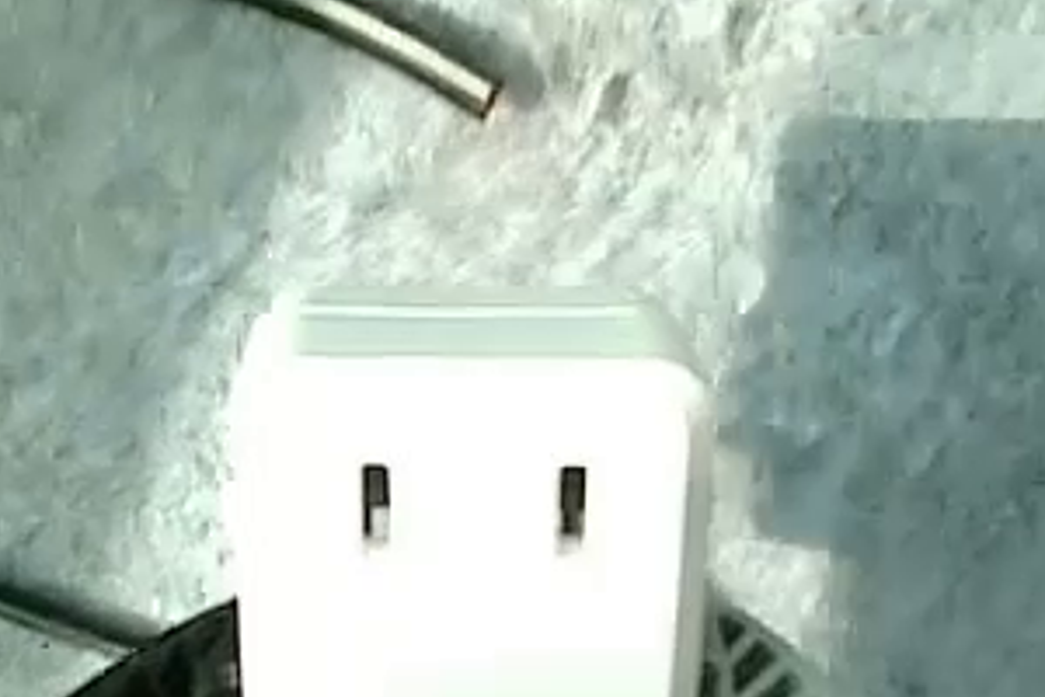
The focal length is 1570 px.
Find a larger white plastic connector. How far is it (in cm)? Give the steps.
Location: (471, 475)
Edges: (242, 665), (698, 665)
Apparent size = 698 − 242 = 456 px
Actual size ≈ 3.3 cm
Distance from the camera = focal length × actual size ÷ apparent size = 1570 × 3.3 ÷ 456 = 11.4 cm
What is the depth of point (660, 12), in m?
0.17
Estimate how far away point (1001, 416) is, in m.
0.18
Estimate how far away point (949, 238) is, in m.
0.17
